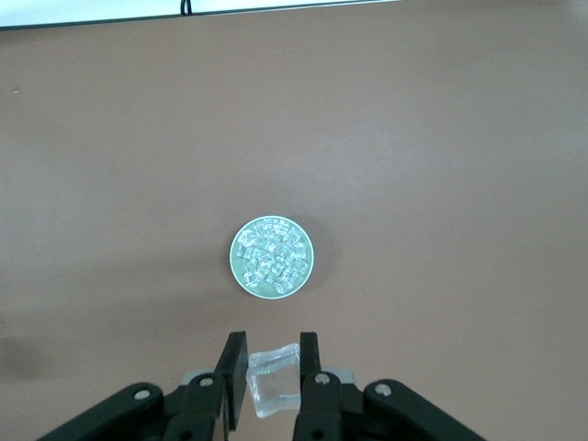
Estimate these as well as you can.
> Give me the range from the camera to the spot at pixel column 89, row 53. Tell me briefly.
596mm.
> How far away does the spot at pixel column 378, row 378 sit from the point where this was shot? Tell me briefly.
The camera is 636mm from the spot at pixel column 378, row 378.
> depth check: the spot at pixel column 198, row 417 vs the spot at pixel column 302, row 303, which is farther
Tell me briefly.
The spot at pixel column 302, row 303 is further.
> Report the depth value at the spot at pixel column 250, row 337. Tell me briefly.
The spot at pixel column 250, row 337 sits about 626mm away.
> distance camera the spot at pixel column 173, row 282
Tell me briefly.
Estimated at 618mm.
> The spot at pixel column 519, row 218 is how far from the camera? Tell me briefly.
Maybe 629mm.
> Could you tell me how far apart the spot at pixel column 198, row 417 and the spot at pixel column 173, row 282 really are? Tell me briefly.
The distance is about 561mm.
